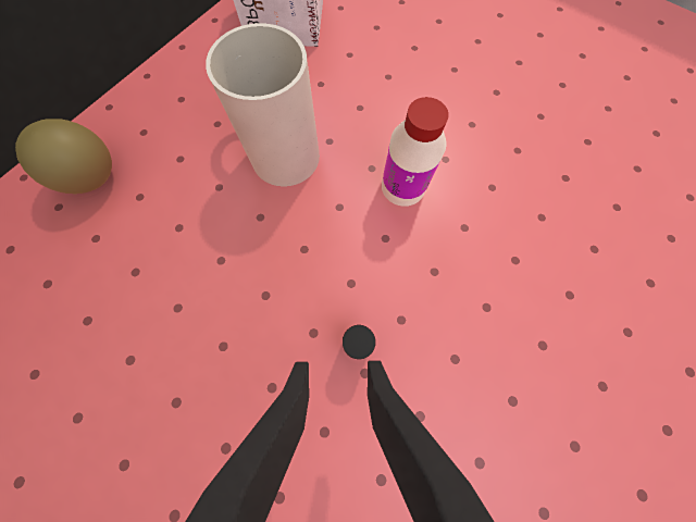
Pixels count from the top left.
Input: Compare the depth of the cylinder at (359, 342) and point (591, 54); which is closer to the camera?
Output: The cylinder at (359, 342) is closer to the camera.
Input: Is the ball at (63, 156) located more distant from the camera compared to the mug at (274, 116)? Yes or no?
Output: Yes
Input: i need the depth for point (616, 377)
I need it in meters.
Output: Estimated at 0.268 meters.
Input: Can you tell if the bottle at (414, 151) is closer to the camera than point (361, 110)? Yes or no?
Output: Yes
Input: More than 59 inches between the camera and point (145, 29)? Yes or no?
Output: No
